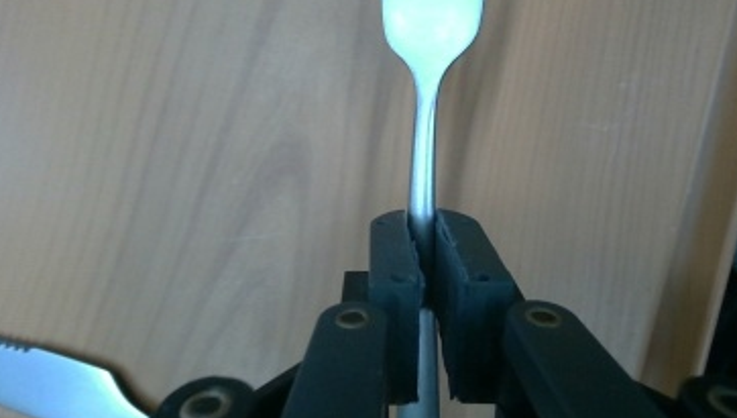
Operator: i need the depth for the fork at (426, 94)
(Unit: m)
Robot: about 0.092 meters
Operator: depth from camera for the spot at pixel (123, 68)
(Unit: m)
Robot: about 0.145 meters
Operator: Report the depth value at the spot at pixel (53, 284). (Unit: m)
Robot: about 0.146 meters
